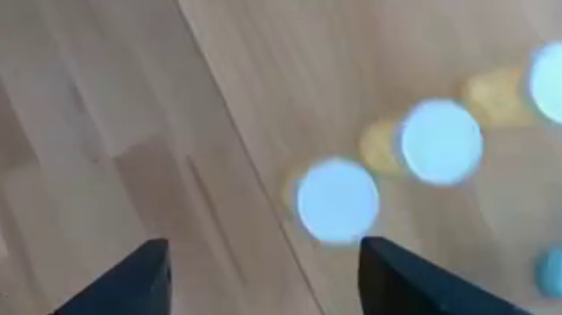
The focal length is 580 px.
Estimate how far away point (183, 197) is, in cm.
38.6
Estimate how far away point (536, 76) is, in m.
0.185
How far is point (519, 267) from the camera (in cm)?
24.7
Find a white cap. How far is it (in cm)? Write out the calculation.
Position in the image: (441, 133)
Endpoints: (410, 112), (471, 173)
Apparent size = sqrt((471 - 410)^2 + (173 - 112)^2) = 86 px
True size ≈ 2.7 cm
Depth = focal length * true size / apparent size = 580 * 2.7 / 86 = 18.2 cm
